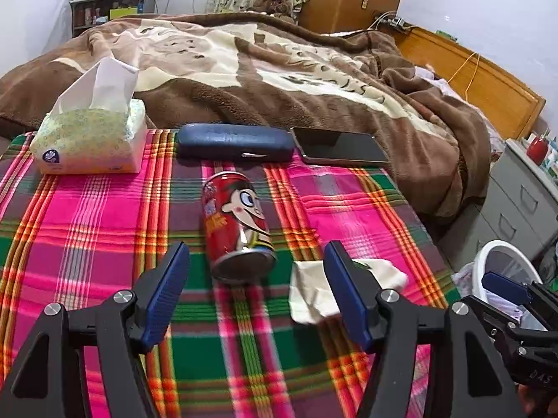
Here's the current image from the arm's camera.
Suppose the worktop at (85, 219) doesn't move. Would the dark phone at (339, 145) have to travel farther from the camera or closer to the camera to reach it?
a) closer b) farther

a

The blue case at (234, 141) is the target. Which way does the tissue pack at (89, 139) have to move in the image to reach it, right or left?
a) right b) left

a

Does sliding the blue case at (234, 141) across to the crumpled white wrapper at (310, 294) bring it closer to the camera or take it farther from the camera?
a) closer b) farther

a

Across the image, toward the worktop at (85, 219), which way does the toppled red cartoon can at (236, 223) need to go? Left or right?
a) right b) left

b

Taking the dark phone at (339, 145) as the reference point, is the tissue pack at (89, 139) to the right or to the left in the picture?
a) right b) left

b

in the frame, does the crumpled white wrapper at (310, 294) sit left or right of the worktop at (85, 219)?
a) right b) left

a

